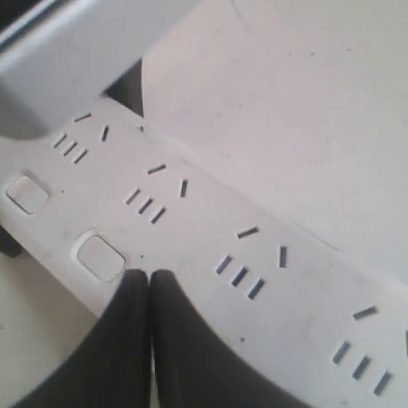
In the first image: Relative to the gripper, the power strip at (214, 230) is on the right.
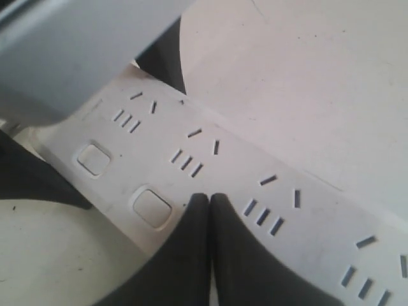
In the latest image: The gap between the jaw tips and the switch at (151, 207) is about 0.02 m.
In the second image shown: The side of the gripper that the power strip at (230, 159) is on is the right.
